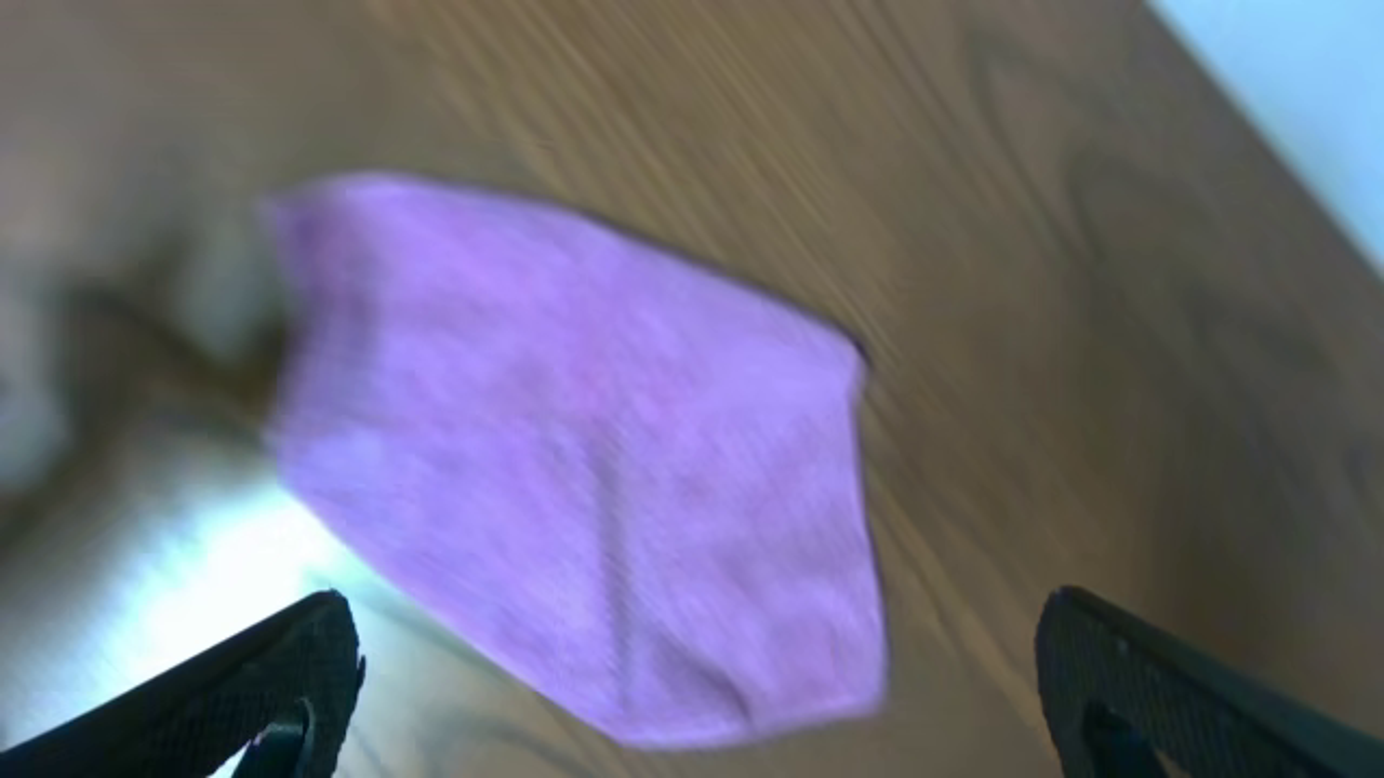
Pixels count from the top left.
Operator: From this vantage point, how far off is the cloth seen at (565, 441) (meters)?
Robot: 0.366
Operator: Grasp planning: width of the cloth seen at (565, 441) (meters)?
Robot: 0.297
